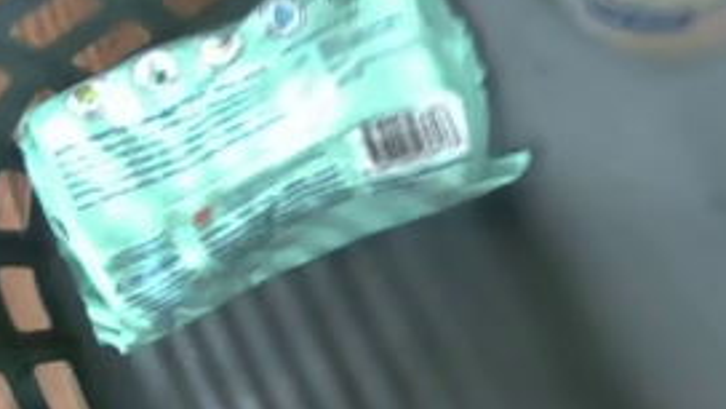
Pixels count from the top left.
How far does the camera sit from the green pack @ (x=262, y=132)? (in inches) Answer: That's 9.0 in.
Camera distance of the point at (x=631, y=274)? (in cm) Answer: 22.2 cm, roughly.
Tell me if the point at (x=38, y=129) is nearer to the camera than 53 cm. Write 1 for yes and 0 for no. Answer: 1
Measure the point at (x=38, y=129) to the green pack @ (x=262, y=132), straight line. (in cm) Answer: That's roughly 5.9 cm.
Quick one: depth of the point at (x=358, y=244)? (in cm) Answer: Maybe 24.6 cm.
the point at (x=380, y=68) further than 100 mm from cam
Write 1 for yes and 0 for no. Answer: 1
